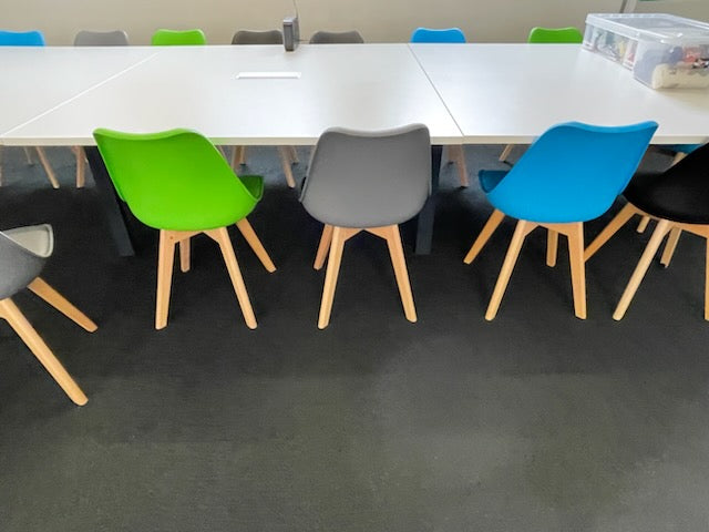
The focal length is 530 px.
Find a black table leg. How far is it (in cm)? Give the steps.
Position in the image: (110, 203)
Endpoints: (90, 146), (127, 256)
Size in pixels = sqrt((127 - 90)**2 + (256 - 146)**2) = 116 px
Physical size ~ 53.3 cm
Distance = focal length * physical size / size in pixels = 530 * 53.3 / 116 = 243.5 cm
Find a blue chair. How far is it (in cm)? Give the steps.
Position in the image: (562, 193)
Endpoints: (486, 317), (644, 122)
Size in pixels = sqrt((644 - 486)**2 + (317 - 122)**2) = 251 px
Physical size ~ 87.6 cm
Distance = focal length * physical size / size in pixels = 530 * 87.6 / 251 = 185.0 cm
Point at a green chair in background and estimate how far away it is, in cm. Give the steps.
Position in the image: (184, 202)
Endpoints: (104, 129), (255, 326)
Size in pixels = sqrt((255 - 104)**2 + (326 - 129)**2) = 248 px
Physical size ~ 84.8 cm
Distance = focal length * physical size / size in pixels = 530 * 84.8 / 248 = 181.2 cm
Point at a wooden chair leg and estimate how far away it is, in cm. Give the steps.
Position in the image: (331, 275)
Endpoints: (321, 328), (340, 227)
Size in pixels = sqrt((340 - 321)**2 + (328 - 227)**2) = 103 px
Physical size ~ 40.7 cm
Distance = focal length * physical size / size in pixels = 530 * 40.7 / 103 = 209.4 cm
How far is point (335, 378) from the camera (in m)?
2.00
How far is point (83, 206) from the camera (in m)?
3.00
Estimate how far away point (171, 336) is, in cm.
215.9
